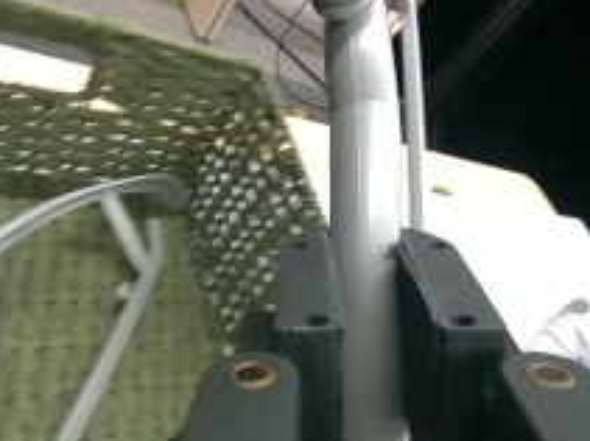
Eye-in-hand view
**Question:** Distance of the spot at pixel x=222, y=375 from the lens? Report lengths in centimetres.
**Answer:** 7 cm

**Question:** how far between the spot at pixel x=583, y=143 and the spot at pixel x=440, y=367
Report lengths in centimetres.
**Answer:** 144 cm

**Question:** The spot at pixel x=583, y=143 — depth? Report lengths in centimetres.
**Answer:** 136 cm

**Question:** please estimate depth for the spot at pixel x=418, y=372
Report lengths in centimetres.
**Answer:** 9 cm

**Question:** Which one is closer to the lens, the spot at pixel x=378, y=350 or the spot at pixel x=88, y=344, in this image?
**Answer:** The spot at pixel x=378, y=350

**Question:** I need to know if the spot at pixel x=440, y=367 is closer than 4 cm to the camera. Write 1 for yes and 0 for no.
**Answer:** 0

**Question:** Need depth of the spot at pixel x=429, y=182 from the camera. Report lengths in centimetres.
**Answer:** 69 cm

